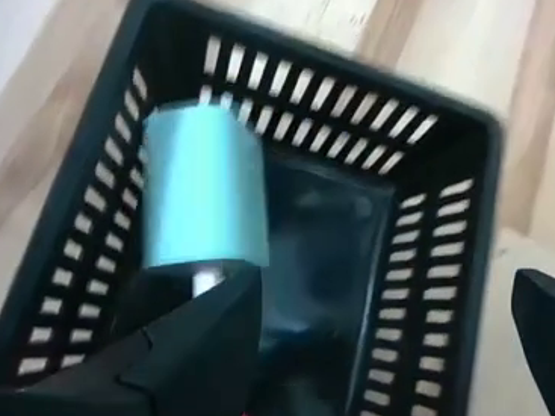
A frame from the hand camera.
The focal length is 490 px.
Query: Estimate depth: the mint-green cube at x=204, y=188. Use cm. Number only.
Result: 15.3
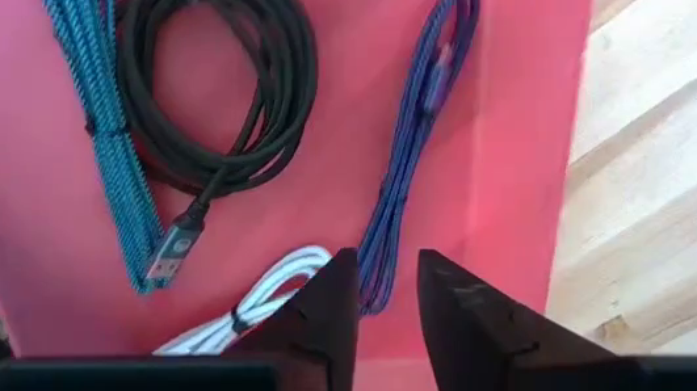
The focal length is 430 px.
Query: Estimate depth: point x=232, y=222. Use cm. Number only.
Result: 20.4
